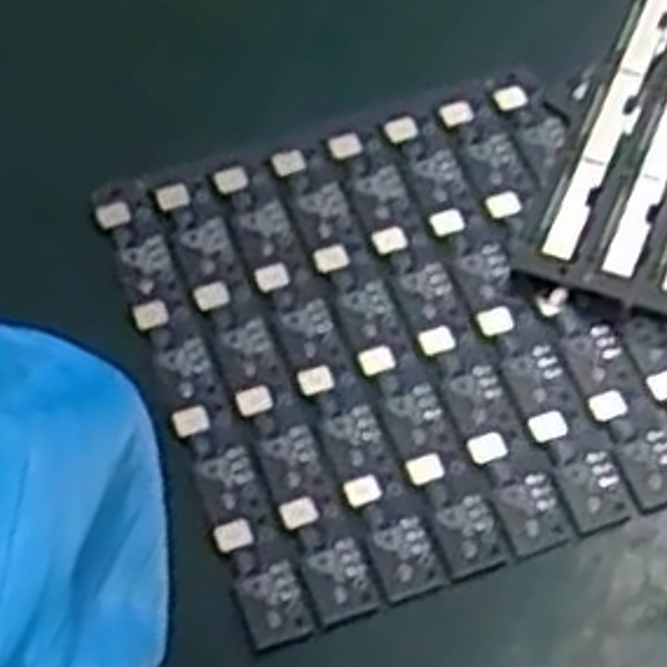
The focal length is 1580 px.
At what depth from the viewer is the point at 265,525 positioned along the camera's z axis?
0.28 meters

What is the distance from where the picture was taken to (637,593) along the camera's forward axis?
0.27 metres

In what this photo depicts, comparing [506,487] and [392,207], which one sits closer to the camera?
[506,487]

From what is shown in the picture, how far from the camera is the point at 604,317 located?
0.30m

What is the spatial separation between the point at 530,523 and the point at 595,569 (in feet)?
0.05

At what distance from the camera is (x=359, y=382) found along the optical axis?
29.9 cm

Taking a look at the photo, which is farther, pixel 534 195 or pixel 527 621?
pixel 534 195

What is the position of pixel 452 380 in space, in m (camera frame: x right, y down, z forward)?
(0.022, 0.009, 0.298)

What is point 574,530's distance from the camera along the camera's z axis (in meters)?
0.28

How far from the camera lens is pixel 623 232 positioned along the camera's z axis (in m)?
0.31

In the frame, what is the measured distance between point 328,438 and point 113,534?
7.8 cm

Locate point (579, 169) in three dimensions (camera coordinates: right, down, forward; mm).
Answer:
(49, -32, 316)

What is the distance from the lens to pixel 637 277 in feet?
0.99

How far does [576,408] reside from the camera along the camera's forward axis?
0.29 m

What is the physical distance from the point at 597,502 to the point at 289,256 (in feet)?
0.26

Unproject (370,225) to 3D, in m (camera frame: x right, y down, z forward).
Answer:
(0.008, -0.021, 0.317)

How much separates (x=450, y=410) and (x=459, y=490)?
17 millimetres

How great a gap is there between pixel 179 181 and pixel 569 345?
0.09 metres

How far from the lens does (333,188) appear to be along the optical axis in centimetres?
32.3

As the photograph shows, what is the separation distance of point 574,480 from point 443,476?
24 millimetres
